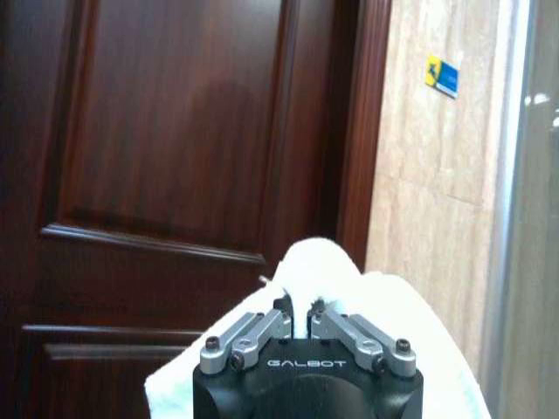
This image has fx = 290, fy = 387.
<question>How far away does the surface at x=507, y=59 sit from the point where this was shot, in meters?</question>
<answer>0.866</answer>
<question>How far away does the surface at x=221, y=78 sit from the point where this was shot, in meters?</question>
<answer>0.630</answer>
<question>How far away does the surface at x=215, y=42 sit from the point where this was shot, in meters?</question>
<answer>0.622</answer>
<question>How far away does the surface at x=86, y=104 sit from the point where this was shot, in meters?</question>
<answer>0.527</answer>
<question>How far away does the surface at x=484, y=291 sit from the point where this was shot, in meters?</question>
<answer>0.839</answer>
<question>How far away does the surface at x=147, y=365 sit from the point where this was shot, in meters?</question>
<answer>0.583</answer>
